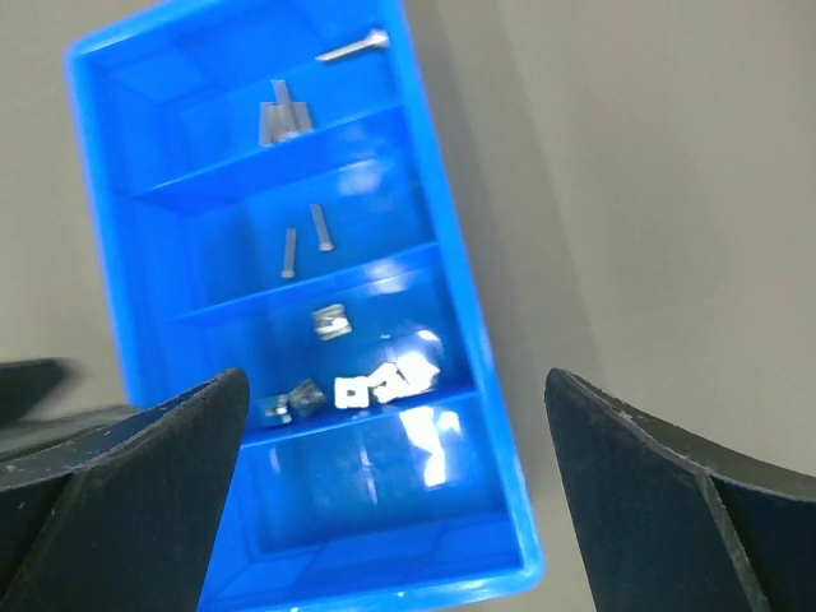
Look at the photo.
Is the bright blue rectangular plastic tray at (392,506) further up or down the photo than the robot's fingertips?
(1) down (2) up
1
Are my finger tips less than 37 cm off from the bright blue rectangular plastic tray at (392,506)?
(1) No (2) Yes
2
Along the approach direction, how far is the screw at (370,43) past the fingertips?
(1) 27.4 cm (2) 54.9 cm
1
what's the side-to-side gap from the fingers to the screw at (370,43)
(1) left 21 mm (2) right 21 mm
1
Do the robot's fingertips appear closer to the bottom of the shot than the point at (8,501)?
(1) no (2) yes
1
